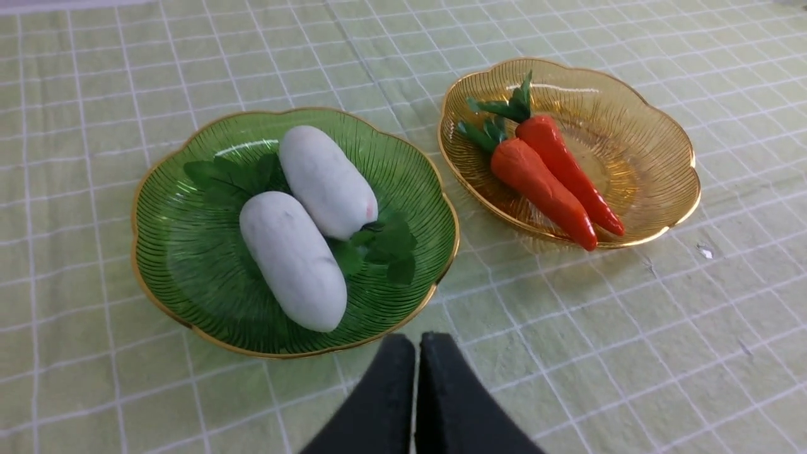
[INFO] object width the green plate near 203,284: 9.6 in
